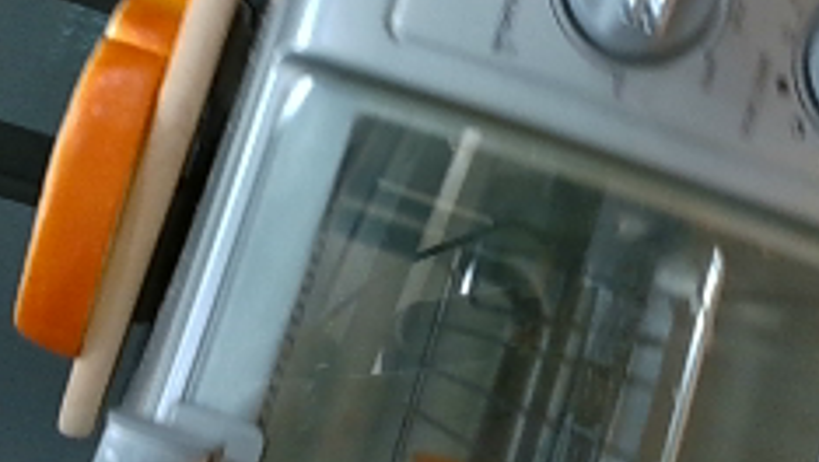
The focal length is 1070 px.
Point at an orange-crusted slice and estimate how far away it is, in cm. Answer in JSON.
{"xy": [103, 131], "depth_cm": 28.5}
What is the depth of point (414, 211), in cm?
25.7
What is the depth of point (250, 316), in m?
0.24
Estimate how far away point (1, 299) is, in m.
0.51
